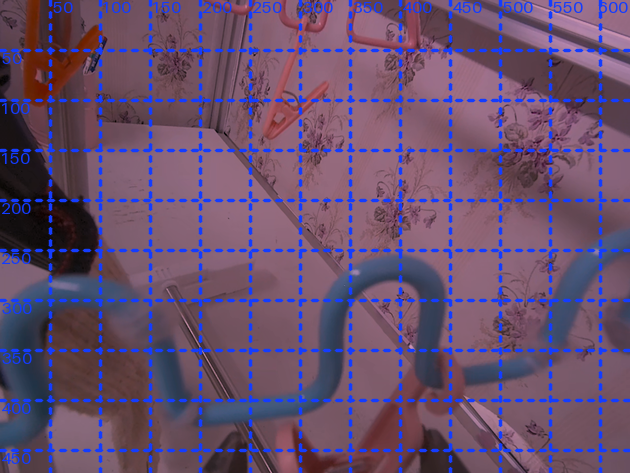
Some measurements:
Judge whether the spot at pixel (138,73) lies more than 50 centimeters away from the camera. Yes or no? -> Yes
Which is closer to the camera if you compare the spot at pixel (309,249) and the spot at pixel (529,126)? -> The spot at pixel (529,126), I think.
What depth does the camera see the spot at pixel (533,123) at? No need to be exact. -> Around 40 centimeters.
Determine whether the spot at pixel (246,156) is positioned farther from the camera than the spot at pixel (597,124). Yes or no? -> Yes
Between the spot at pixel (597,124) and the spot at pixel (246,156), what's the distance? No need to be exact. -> They're about 65 centimeters apart.
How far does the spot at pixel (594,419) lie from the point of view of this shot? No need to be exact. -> Somewhere near 38 centimeters.
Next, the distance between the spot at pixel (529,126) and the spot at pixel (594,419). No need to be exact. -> It's about 33 centimeters.
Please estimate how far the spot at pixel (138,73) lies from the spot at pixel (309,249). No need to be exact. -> 51 centimeters or so.
